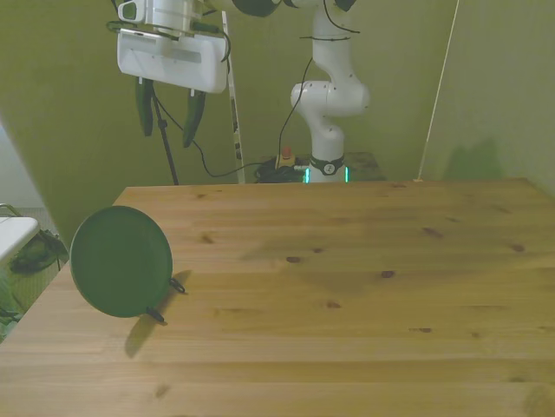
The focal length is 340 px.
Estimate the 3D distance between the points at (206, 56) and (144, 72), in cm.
12.7
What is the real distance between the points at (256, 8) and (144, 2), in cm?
16.7
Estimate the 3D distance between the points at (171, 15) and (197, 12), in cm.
4.3
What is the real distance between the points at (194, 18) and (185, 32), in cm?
2.5
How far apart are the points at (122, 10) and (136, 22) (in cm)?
3.1
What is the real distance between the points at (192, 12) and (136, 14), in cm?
8.9
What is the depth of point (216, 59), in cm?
51.1
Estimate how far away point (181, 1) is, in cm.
49.4
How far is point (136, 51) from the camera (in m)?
0.559
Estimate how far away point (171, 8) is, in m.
0.493
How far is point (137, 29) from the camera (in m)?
0.534
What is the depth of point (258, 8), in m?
0.536
